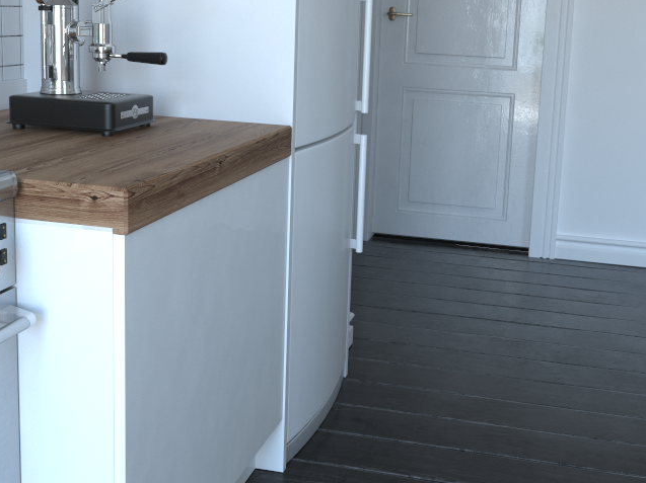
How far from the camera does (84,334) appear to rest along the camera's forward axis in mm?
1442

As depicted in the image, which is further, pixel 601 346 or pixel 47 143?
pixel 601 346

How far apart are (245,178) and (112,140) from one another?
27cm

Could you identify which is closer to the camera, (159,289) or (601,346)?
(159,289)

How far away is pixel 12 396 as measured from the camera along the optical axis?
148 cm

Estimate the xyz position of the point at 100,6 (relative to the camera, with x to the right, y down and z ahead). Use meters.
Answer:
(-0.46, -0.49, 1.86)

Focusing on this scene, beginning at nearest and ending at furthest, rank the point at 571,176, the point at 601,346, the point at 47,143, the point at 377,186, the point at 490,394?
the point at 47,143 → the point at 490,394 → the point at 601,346 → the point at 571,176 → the point at 377,186

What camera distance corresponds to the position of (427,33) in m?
4.21

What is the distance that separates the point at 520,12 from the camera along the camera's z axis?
4.06m

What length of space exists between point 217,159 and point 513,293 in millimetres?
2298

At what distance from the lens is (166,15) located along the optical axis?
83.1 inches

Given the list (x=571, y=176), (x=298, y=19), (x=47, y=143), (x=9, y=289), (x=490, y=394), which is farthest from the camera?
(x=571, y=176)

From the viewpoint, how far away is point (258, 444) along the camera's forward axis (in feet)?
6.96

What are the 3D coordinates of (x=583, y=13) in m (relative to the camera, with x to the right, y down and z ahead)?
(1.19, -1.04, 3.94)

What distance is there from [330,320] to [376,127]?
2049 millimetres

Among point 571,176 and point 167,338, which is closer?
point 167,338

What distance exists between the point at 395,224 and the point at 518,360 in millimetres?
1575

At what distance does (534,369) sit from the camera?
2.97 metres

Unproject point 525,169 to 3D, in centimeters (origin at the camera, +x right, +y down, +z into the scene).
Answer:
(98, -35, 424)

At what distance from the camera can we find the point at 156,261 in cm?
150

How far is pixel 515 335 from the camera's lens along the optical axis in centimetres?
325

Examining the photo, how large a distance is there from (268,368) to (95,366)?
0.72 meters

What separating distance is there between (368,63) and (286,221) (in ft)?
2.22
